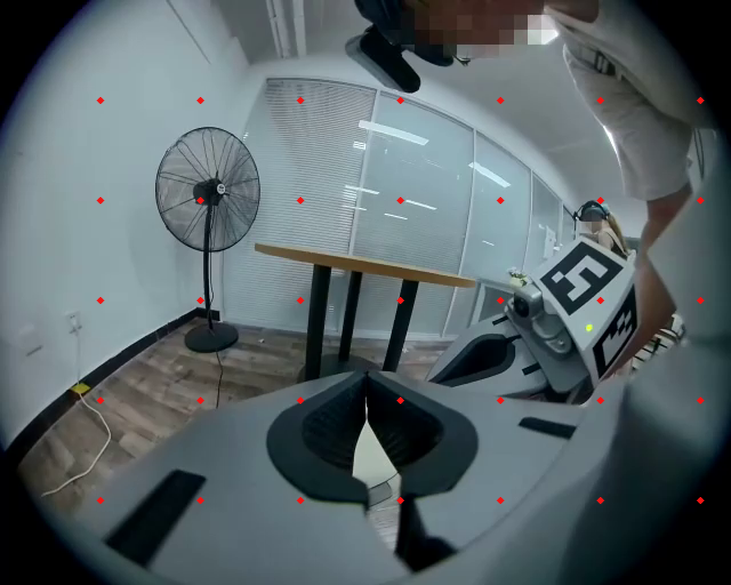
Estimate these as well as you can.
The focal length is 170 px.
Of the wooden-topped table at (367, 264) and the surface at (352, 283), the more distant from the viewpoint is the surface at (352, 283).
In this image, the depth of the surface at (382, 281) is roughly 1.52 m.
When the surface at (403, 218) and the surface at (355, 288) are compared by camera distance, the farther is the surface at (403, 218).
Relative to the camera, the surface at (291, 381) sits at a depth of 0.93 m.
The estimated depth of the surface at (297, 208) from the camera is 1.28 m.
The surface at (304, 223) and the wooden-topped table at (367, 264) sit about 1.18 m from each other.
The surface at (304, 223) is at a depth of 1.31 m.
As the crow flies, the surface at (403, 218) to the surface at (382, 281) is 0.59 m.
